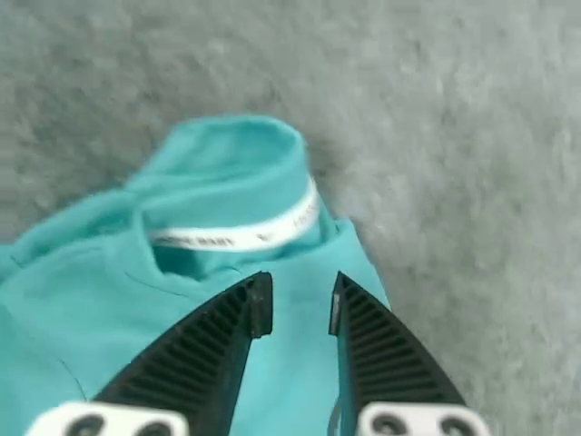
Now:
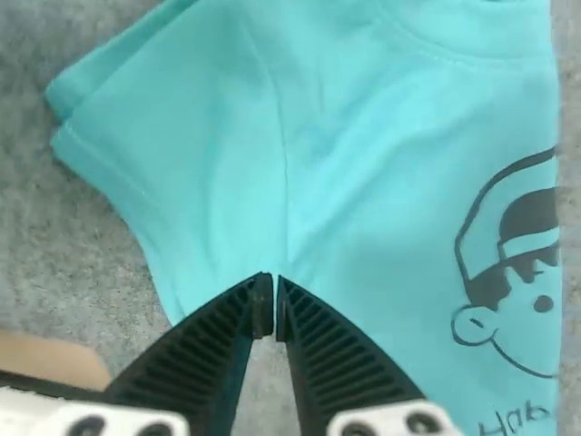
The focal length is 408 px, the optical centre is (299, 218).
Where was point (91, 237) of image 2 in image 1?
out of view
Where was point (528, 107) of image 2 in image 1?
hidden
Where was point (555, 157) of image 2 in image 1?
hidden
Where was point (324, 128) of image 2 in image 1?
hidden
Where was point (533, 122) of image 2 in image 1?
hidden
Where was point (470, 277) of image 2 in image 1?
out of view
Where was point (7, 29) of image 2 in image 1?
out of view
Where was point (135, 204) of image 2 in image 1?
out of view
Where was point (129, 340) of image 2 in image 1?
out of view
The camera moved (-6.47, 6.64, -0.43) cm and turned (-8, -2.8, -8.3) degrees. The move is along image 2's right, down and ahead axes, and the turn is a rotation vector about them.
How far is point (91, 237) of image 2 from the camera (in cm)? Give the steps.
Same point in image 1: out of view, so can't triangulate
Depth by eye: about 19.8 cm
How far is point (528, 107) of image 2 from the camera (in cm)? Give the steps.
Same point in image 1: hidden, so can't triangulate
Depth by eye: about 17.5 cm
